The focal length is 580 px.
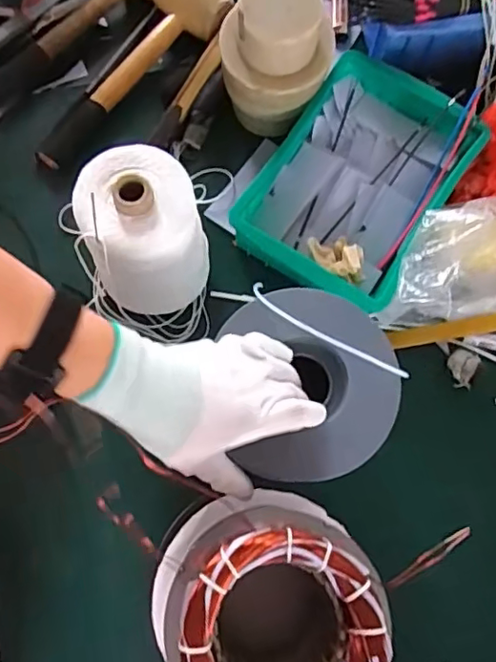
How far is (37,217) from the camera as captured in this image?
0.64 meters

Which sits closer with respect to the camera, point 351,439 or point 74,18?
point 351,439

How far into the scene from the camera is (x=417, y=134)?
626 millimetres

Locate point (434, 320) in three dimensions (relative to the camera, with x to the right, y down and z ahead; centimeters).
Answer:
(19.7, -1.1, 62.3)

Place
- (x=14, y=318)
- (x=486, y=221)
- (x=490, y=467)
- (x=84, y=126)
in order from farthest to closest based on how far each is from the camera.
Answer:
(x=84, y=126) → (x=490, y=467) → (x=486, y=221) → (x=14, y=318)

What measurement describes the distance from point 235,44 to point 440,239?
0.916 ft

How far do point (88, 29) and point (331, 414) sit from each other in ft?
1.83

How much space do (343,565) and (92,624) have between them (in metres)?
0.28

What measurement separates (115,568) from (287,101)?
495 millimetres

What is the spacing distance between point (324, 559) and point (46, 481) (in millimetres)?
319

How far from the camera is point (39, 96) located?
0.69 meters

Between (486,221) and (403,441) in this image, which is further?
(403,441)

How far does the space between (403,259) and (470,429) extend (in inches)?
7.93

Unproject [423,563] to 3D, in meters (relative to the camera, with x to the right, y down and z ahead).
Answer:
(0.110, 0.146, 0.366)

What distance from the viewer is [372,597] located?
379 mm

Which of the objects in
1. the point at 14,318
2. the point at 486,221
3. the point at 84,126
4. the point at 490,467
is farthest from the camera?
the point at 84,126

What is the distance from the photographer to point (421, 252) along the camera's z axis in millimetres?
545

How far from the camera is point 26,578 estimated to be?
0.54 m

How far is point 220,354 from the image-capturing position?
0.43 metres

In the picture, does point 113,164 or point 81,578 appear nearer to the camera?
point 113,164

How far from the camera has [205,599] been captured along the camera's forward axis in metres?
0.37

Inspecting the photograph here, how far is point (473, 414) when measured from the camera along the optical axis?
61.6cm

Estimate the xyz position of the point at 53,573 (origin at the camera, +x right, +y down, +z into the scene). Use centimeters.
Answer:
(-18.8, 23.4, 54.9)
